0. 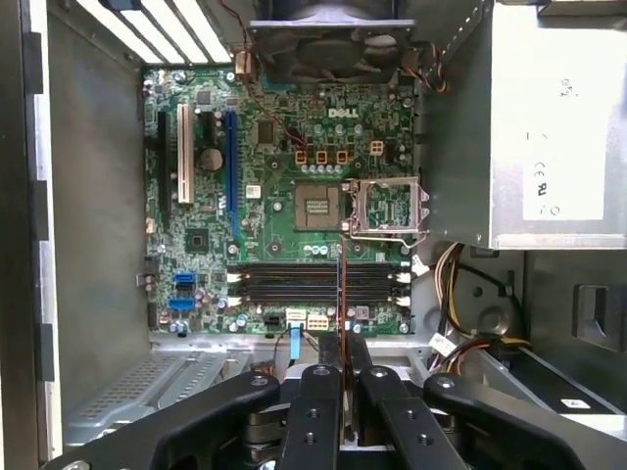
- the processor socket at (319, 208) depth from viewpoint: 34.9 cm
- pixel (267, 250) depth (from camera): 35.3 cm
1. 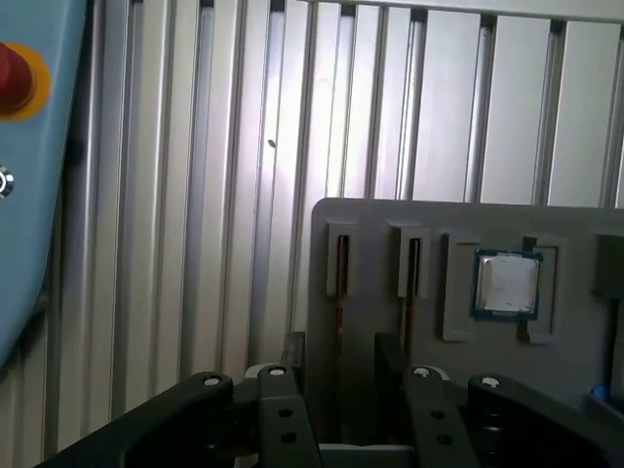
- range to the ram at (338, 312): 21.1 cm
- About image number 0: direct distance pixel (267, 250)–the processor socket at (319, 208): 6.1 cm
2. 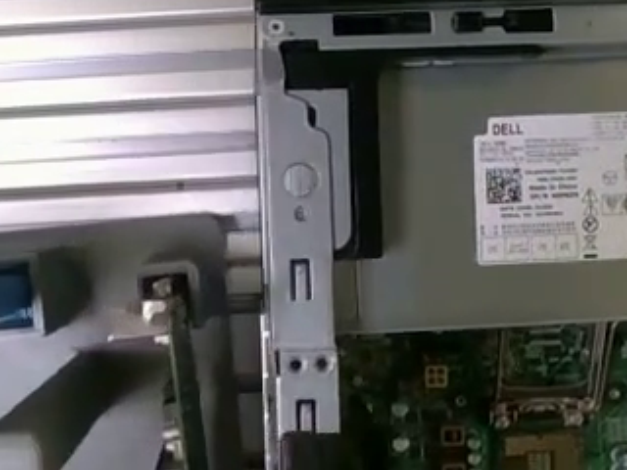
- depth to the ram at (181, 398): 29.9 cm
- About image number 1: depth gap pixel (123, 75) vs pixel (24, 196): 2.8 cm
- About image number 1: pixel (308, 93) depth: 21.6 cm
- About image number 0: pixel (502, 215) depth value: 20.7 cm
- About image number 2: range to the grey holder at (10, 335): 32.9 cm
